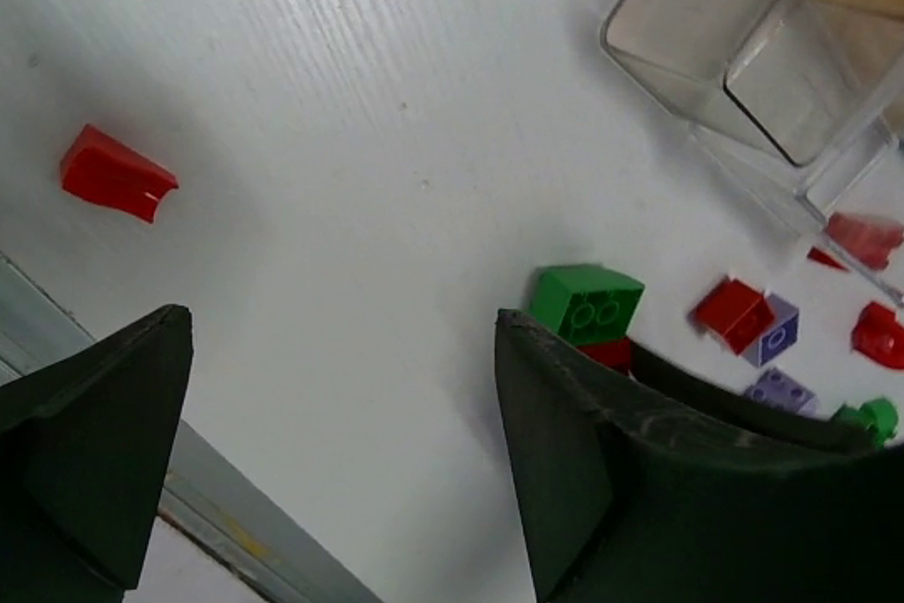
1. How far must the arm move sideways so the gripper is aligned with the blocky green brick at column 585, row 301?
10.7 centimetres right
2. how much to nudge the hand left or right for the tiny red brick at column 734, row 313
21.2 centimetres right
3. If the end effector travels 5 centimetres straight along where it's pointed, does it stop short of the blocky green brick at column 585, row 301? (yes/no)
yes
